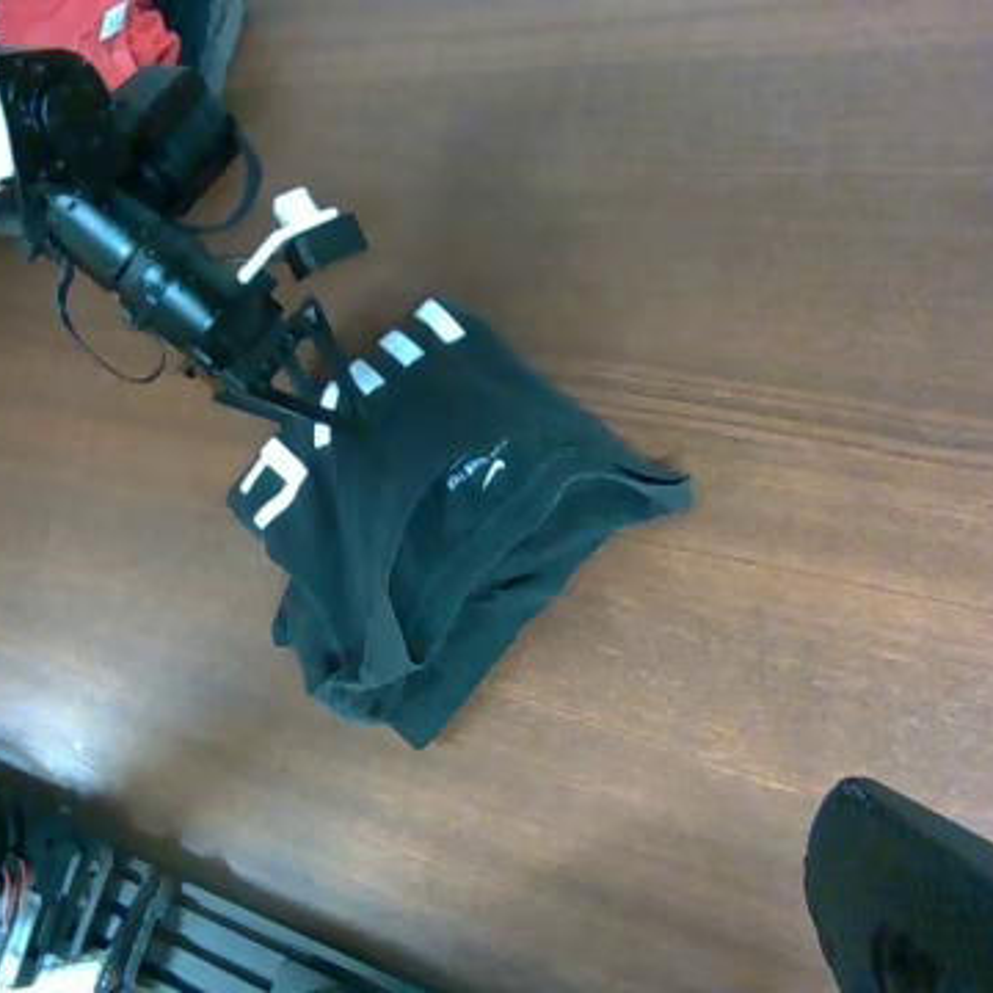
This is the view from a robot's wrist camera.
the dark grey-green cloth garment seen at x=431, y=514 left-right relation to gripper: right
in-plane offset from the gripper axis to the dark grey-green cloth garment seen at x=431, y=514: 1.8 cm to the right, then 14.9 cm down
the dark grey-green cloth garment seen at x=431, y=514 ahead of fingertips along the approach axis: 38.2 cm
